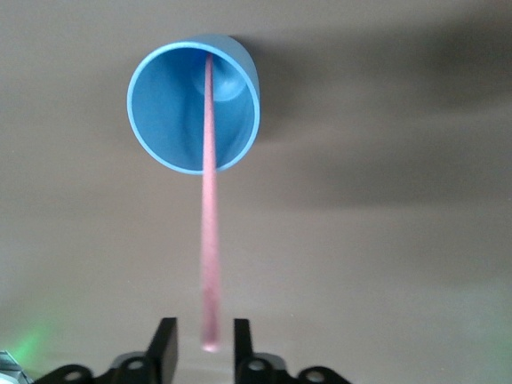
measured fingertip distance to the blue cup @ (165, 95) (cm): 16.7
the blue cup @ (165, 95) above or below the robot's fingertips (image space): above
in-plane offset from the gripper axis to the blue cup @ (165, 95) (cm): 3.3 left; 13.4 up
